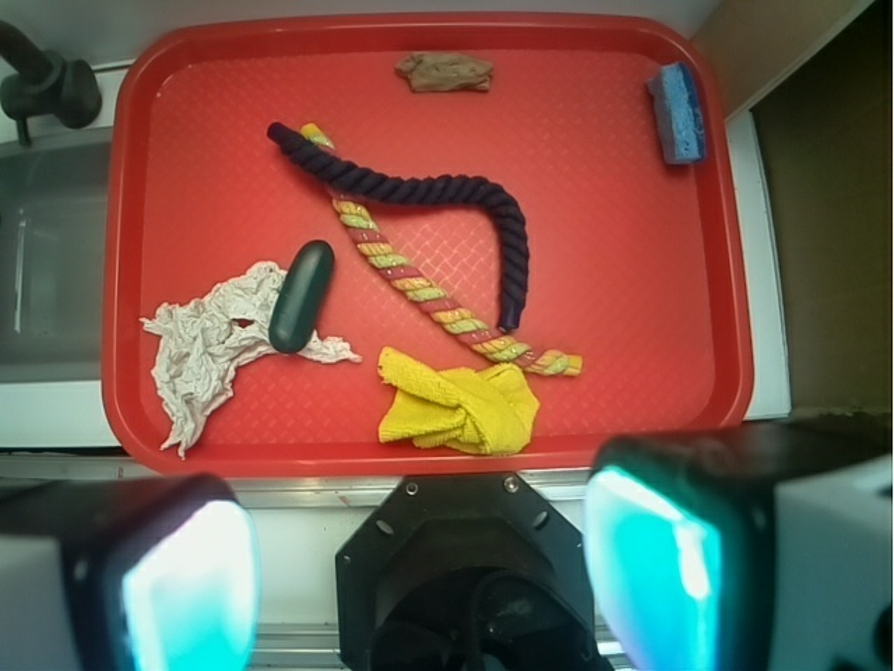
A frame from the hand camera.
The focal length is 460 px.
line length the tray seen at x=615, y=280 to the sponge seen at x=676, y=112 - 5 inches
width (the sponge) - 1 inch
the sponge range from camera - 11 inches
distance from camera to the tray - 12 inches
